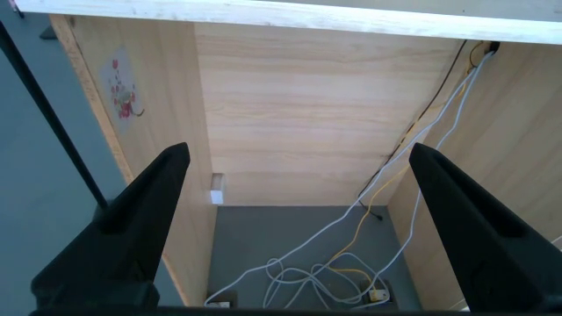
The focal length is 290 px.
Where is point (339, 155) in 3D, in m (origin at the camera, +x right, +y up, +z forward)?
(0.198, 0.035, 1.031)

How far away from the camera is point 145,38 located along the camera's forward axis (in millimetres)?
406

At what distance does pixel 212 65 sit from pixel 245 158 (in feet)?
1.116

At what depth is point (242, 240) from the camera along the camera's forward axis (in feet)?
3.611

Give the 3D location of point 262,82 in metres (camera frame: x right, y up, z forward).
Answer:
(-0.050, 0.224, 0.801)

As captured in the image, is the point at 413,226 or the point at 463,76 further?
the point at 413,226

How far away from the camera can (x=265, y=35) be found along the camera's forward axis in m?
0.713

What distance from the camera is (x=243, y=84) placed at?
80.2cm

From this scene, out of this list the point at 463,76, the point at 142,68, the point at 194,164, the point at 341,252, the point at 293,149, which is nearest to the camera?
the point at 142,68

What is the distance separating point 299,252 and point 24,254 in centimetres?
94.0

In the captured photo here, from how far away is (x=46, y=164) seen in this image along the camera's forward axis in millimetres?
1290

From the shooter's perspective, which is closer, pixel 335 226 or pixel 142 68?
pixel 142 68

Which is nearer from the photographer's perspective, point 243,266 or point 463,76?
point 463,76

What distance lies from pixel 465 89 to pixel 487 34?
0.679 m

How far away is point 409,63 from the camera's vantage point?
2.628 ft

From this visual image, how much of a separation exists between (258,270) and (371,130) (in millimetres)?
606

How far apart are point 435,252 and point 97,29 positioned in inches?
40.49

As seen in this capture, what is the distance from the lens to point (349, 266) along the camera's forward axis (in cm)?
108.0

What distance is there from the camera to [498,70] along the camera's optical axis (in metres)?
0.736

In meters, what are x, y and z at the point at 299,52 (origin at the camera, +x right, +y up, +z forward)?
(0.046, 0.286, 0.751)

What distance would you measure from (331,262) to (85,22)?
100.4 centimetres

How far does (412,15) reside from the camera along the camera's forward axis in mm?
227

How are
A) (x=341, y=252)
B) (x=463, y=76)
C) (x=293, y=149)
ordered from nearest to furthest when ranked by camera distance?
(x=463, y=76) < (x=293, y=149) < (x=341, y=252)
